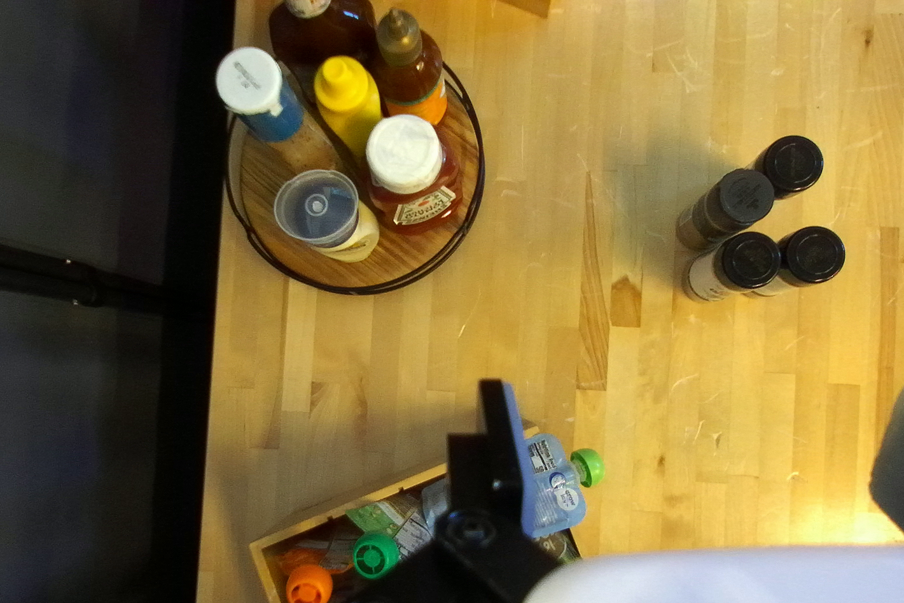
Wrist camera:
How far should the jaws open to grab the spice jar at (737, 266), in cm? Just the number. 4.2
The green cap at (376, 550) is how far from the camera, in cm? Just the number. 49.1
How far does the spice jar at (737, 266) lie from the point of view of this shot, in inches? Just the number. 20.4
